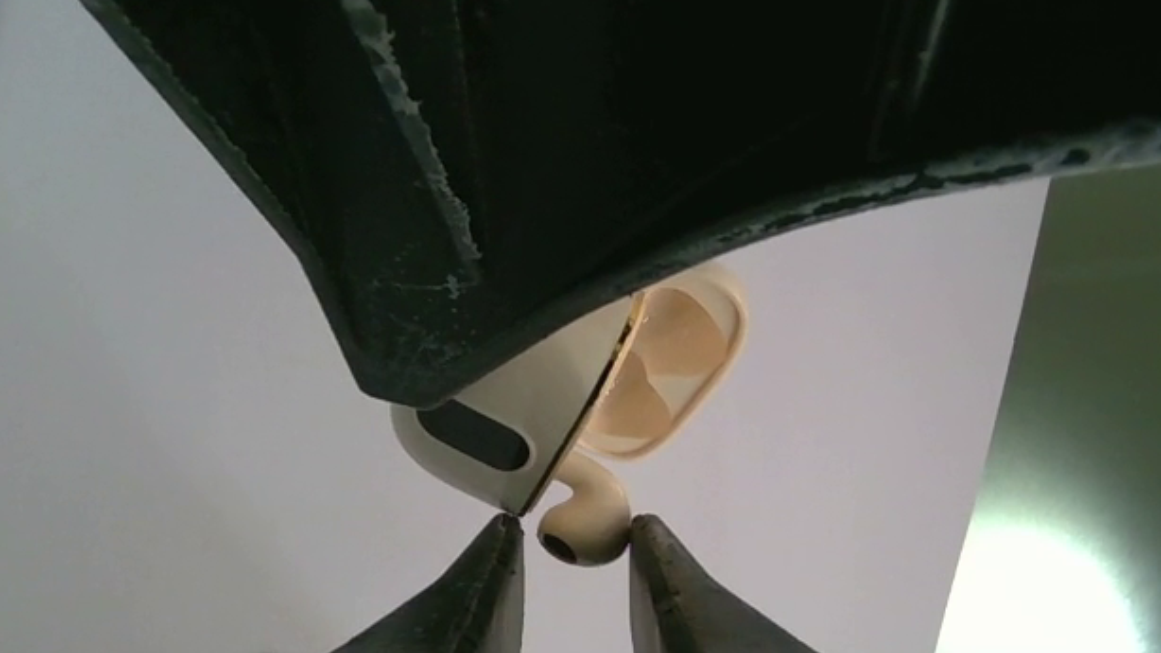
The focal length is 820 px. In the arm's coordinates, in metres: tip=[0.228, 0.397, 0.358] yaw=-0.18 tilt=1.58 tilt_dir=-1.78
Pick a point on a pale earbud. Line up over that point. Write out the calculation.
Pale earbud: at (587, 523)
Spot straight below the gripper: (562, 512)
Offset right in the picture ≈ 0.004 m
Offset up in the picture ≈ 0.005 m
Picture right, in the arm's axes = (cos(yaw), sin(yaw)) = (cos(-0.18), sin(-0.18)) = (0.984, -0.179)
Picture up, in the arm's axes = (-sin(yaw), cos(yaw)) = (0.179, 0.984)
Move = offset right · picture right + offset up · picture up = 0.004 · (0.984, -0.179) + 0.005 · (0.179, 0.984) = (0.005, 0.004) m
Target = tip + move = (0.228, 0.397) + (0.005, 0.004) = (0.233, 0.401) m
Length of the move = √(0.005² + 0.004²) = 0.006 m
Lined up before the move (within 0.02 m)? 0.006 < 0.02, so yes
